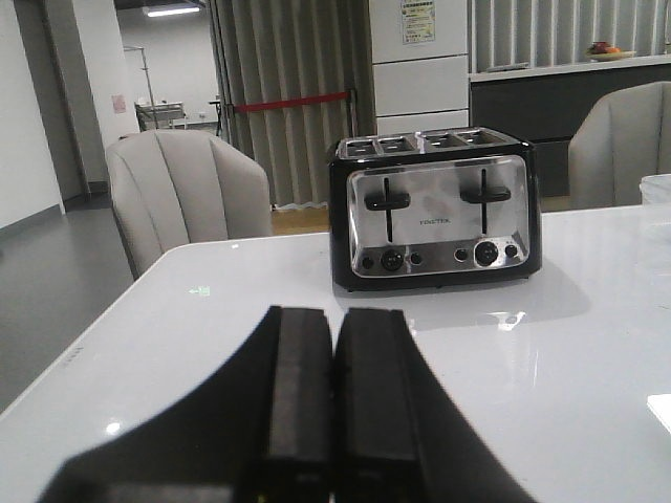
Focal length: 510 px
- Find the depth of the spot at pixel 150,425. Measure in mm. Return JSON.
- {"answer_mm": 72}
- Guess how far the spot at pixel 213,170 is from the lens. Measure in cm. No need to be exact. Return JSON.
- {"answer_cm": 163}
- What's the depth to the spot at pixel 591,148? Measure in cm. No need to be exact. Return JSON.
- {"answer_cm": 158}
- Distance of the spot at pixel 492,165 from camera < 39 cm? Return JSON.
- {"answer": false}
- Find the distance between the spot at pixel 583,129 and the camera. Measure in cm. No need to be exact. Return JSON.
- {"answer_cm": 160}
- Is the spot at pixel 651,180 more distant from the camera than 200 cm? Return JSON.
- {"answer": false}
